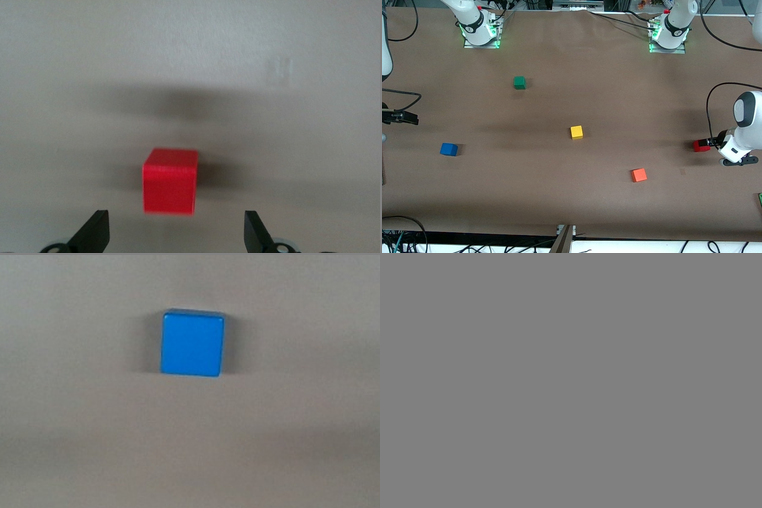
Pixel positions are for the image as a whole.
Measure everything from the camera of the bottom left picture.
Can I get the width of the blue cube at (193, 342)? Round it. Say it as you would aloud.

Five centimetres.

